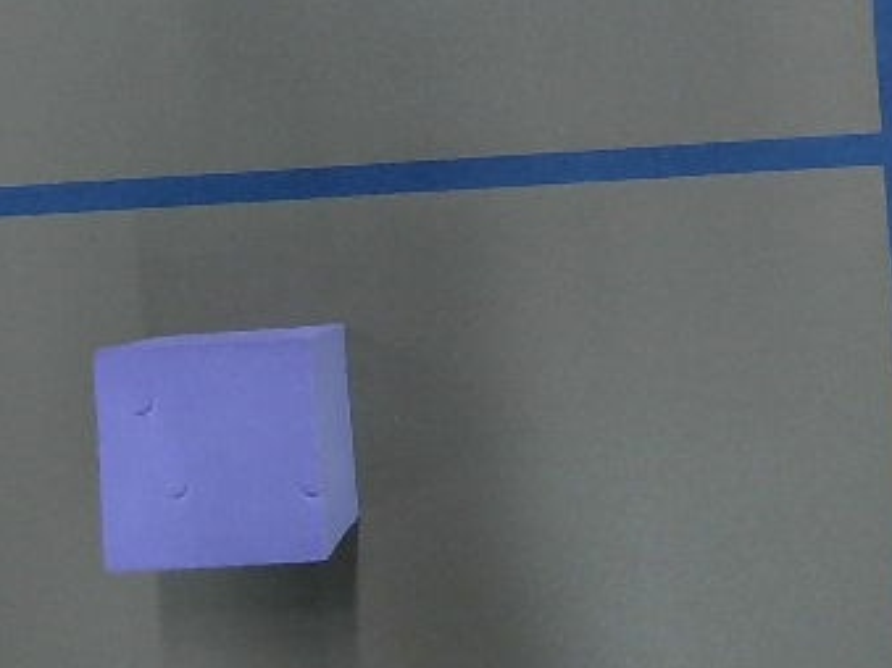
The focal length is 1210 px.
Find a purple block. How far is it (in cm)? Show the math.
Position in the image: (224, 427)
Opposite edges: (101, 455), (350, 441)
Apparent size = √((350 − 101)² + (455 − 441)²) = 249 px
Real size ≈ 7.2 cm
Distance = focal length × real size / apparent size = 1210 × 7.2 / 249 = 35.0 cm
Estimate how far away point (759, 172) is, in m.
0.38
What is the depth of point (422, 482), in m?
0.38
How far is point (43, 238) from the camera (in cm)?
40.0
